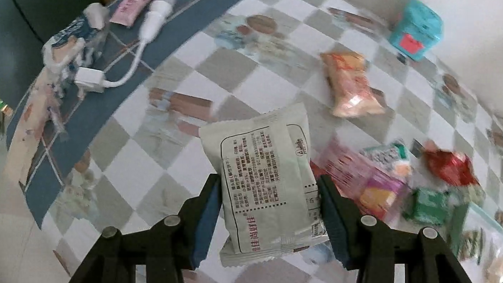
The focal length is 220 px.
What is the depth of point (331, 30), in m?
0.342
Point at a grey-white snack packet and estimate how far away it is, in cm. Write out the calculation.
Location: (259, 157)
Edges: (222, 192), (313, 176)
Apparent size = √((313 - 222)² + (192 - 176)²) = 92 px
Real size ≈ 4.6 cm
Depth = focal length · real size / apparent size = 220 · 4.6 / 92 = 11.0 cm
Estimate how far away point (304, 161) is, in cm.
10.8
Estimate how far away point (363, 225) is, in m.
0.068
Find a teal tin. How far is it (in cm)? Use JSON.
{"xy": [418, 31], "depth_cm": 28.1}
